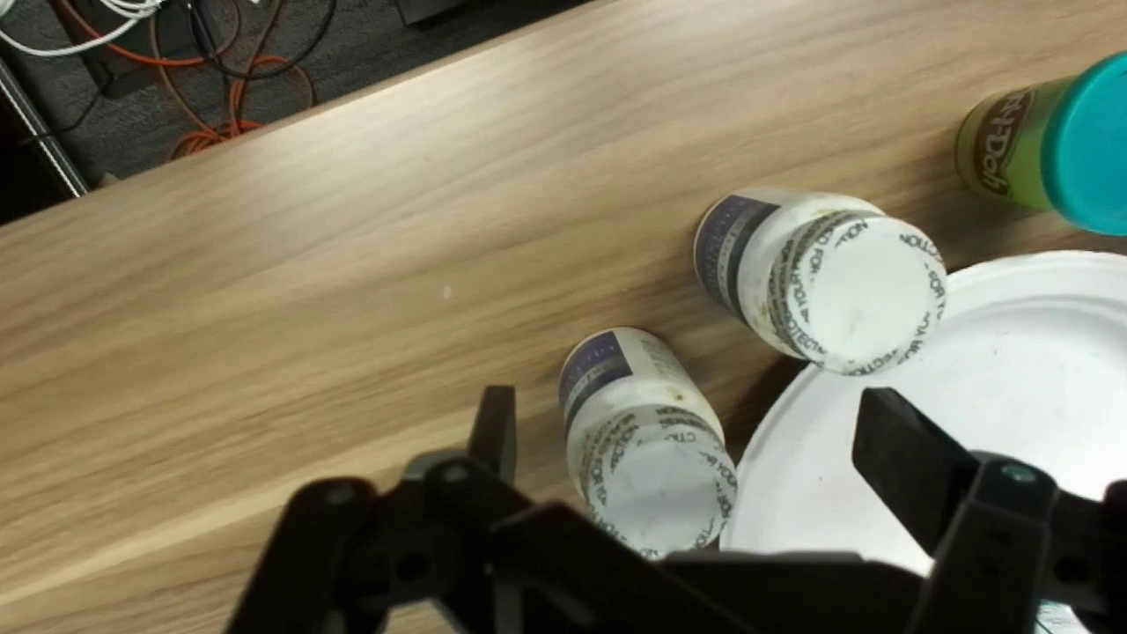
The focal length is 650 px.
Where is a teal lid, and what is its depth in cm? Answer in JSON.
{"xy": [1086, 130], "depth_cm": 17.8}
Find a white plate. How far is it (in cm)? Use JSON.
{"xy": [1015, 377], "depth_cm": 25.2}
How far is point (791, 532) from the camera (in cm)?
26.4
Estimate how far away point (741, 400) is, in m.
0.25
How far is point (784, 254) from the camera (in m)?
0.16
